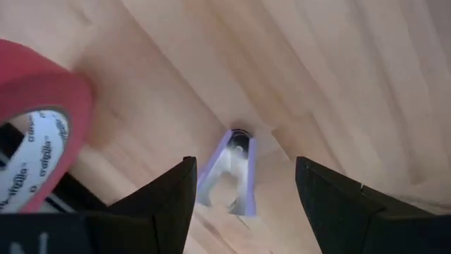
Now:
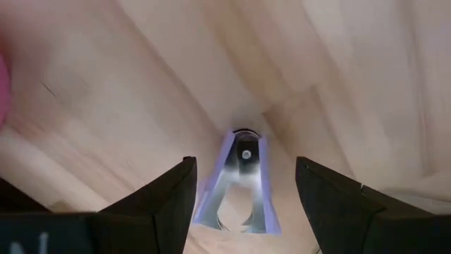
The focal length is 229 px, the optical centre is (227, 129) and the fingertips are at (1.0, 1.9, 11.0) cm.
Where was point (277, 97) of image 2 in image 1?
[281, 117]
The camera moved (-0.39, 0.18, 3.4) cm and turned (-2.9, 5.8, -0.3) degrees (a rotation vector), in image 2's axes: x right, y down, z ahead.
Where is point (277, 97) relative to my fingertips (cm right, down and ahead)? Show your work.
Match in image 1: (281, 117)
Lens distortion: small
With the camera's turn undone = (281, 117) rotated by (2.9, -5.8, 0.3) degrees = (257, 106)
Shift in x = 257 − 277 = -20 px
Pixels from centre = 257 − 227 = 30 px
Depth = (focal length × move right − pixels from centre × move ahead) ÷ shift = (229 × (-0.39) − 30 × 3.4) ÷ (-20) = (-89.31 − 102) ÷ (-20) = -191.31 ÷ (-20) = 9.6 cm
Right of the camera = (x − centre x) × depth ÷ focal length = (277 − 227) × 9.6 ÷ 229 = 2.1 cm
Down from the camera = (y − centre y) × depth ÷ focal length = (97 − 129) × 9.6 ÷ 229 = -1.3 cm
Offset = (right, down, depth) − fingertips = (2.1, -1.3, 9.6) − (1.0, 1.9, 11.0) = (1.1, -3.2, -1.4) cm
Would closing now pinch that exact spot? no
